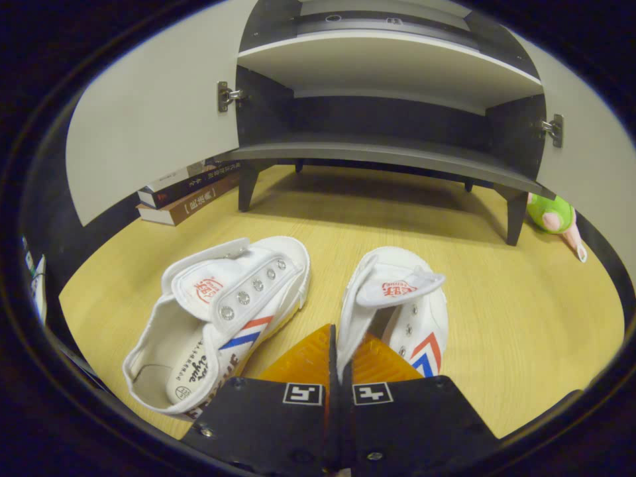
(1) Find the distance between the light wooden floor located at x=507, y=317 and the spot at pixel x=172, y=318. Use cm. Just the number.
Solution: 29.9
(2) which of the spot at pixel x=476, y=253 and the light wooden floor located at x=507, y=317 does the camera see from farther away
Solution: spot at pixel x=476, y=253
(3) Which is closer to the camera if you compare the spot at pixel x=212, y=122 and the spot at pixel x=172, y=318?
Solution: spot at pixel x=172, y=318
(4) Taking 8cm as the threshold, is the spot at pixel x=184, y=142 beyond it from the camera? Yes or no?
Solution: Yes
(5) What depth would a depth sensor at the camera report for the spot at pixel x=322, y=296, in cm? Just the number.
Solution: 19.8
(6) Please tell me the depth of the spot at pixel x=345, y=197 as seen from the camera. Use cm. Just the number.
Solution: 38.5
